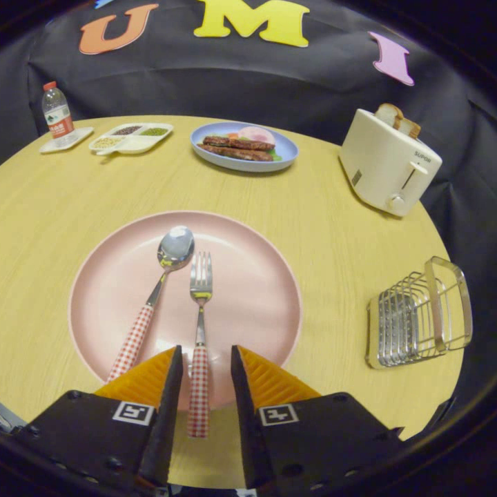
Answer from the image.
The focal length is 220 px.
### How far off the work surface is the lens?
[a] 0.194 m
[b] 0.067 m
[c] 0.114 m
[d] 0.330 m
a

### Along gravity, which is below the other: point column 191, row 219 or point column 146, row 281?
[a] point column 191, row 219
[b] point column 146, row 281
b

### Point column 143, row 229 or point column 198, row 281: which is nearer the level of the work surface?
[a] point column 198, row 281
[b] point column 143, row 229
a

